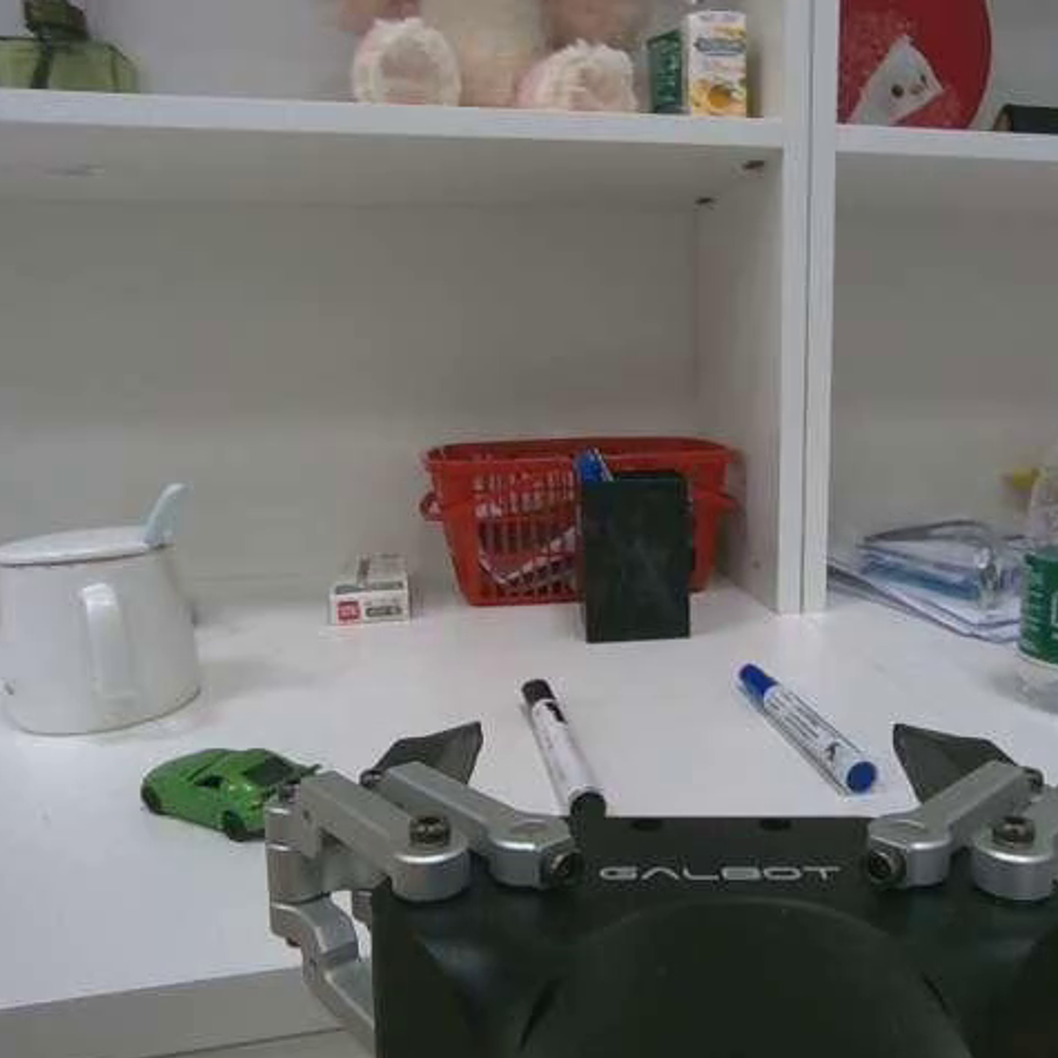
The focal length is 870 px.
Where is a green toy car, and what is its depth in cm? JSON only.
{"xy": [214, 789], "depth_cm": 34.0}
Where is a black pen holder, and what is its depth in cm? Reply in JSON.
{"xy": [635, 555], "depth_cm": 56.7}
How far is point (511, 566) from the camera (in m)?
0.658
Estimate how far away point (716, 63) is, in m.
0.592
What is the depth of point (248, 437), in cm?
75.4
